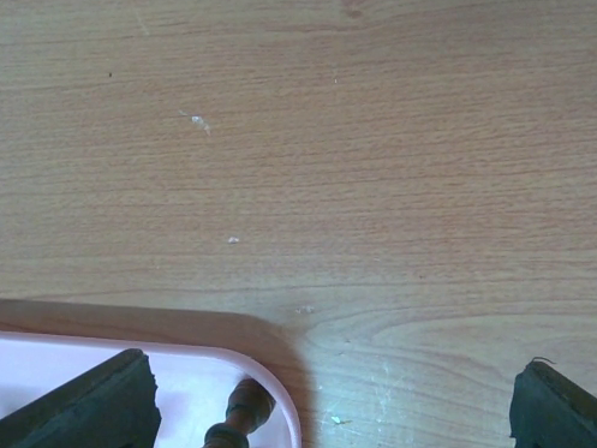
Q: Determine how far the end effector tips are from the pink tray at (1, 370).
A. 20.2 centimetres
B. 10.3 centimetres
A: A
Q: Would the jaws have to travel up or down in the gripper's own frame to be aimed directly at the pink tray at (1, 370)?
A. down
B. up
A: A
